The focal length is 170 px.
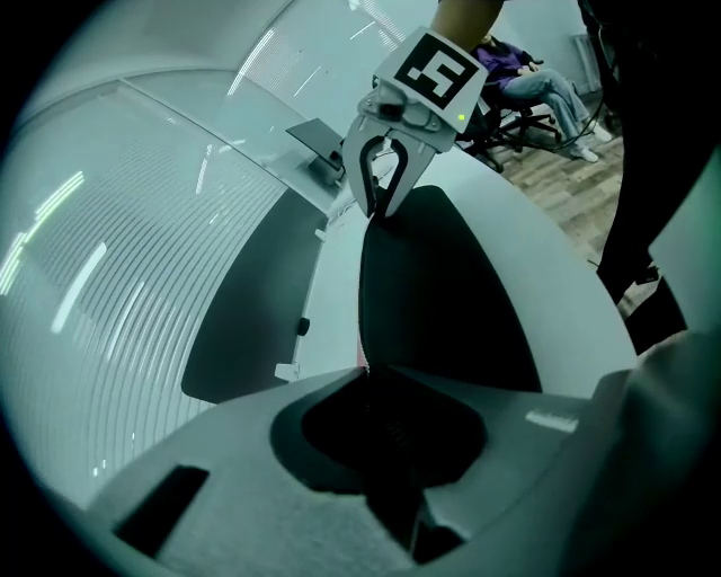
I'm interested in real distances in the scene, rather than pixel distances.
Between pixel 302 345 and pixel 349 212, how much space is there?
514 millimetres

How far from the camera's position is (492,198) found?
21.7 centimetres

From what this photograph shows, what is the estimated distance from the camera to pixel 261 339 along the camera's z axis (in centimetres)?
36.2

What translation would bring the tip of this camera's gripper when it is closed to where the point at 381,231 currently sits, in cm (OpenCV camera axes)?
(1.3, -11.9, 8.9)

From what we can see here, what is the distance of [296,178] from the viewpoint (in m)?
0.776

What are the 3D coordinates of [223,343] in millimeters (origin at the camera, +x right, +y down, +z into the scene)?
(-301, 124, 294)

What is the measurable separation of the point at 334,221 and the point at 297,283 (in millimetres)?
360

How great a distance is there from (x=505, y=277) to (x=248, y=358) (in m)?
0.482

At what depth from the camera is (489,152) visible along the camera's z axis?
114.5cm

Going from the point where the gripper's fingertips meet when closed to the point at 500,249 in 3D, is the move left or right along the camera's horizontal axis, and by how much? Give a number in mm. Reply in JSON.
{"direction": "right", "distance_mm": 167}

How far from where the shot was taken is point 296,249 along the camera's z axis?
22.03 inches

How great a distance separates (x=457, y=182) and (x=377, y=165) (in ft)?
1.545

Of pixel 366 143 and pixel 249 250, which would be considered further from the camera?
pixel 249 250

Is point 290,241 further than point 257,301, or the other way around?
point 290,241

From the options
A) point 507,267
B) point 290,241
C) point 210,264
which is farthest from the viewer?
point 290,241

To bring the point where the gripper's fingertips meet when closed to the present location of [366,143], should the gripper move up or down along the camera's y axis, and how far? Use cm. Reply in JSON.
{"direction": "up", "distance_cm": 19.9}

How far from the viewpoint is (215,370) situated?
259mm

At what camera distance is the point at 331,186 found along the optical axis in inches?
39.78

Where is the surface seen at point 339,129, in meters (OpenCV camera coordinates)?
(-0.240, -1.553, 1.321)

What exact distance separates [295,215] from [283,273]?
27.4 cm

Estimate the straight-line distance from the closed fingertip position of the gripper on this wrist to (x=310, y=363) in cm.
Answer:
31.9

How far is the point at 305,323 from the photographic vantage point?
1.491 ft

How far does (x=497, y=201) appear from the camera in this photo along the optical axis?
0.209 m

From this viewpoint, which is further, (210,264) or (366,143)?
(210,264)

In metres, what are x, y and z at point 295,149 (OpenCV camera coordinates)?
(-0.439, -0.880, 0.878)

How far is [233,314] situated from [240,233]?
0.272 meters

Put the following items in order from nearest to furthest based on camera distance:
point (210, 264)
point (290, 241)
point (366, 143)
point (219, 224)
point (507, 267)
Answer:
point (366, 143) < point (507, 267) < point (210, 264) < point (219, 224) < point (290, 241)
